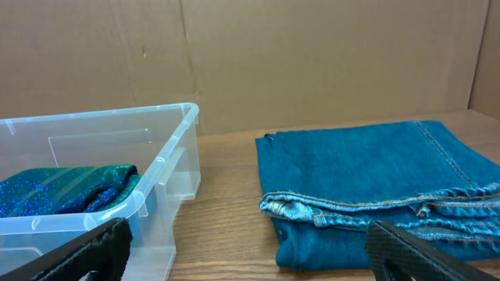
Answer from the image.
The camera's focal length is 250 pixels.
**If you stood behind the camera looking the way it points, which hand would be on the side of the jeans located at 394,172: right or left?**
right

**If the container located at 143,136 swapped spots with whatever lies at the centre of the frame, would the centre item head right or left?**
left

